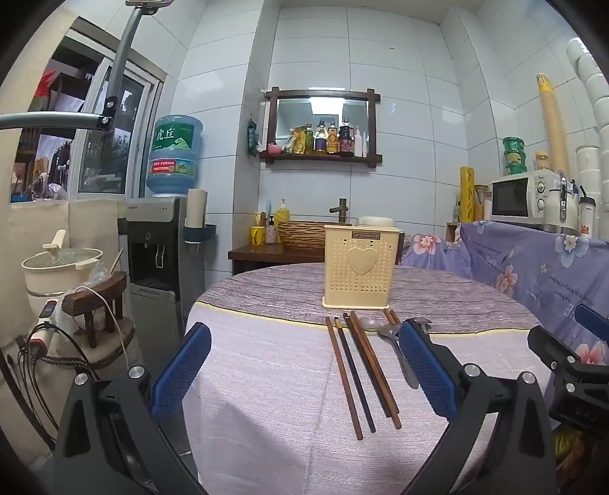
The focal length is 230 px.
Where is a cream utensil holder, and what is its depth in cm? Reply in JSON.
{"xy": [358, 266], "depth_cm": 41.9}
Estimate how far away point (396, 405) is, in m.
0.180
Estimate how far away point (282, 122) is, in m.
1.400
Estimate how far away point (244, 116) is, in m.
1.065
